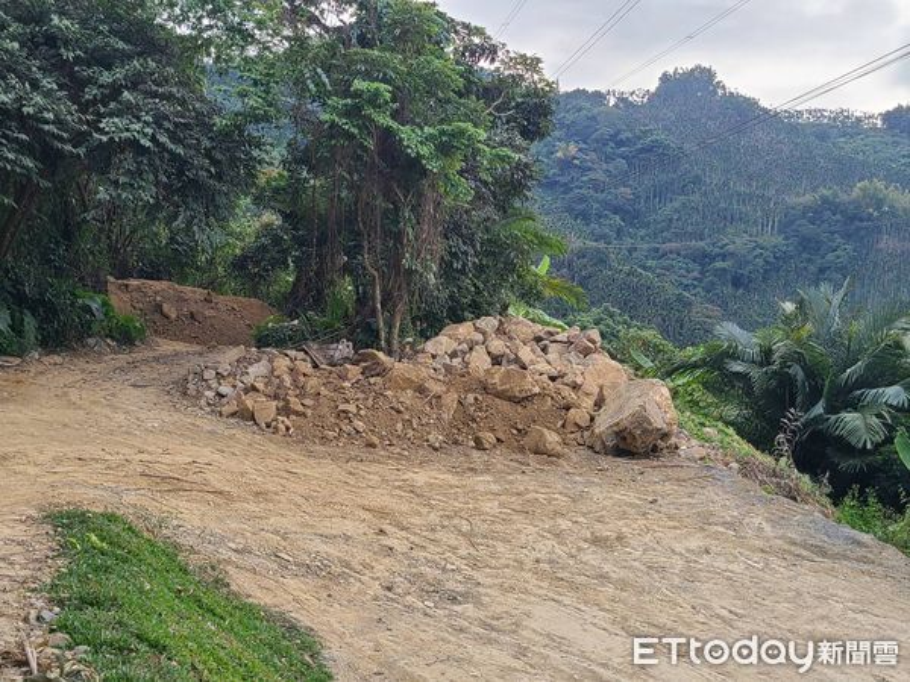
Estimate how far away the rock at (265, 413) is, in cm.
964.1
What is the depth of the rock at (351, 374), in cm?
1044.5
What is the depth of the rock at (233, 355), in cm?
1131.2
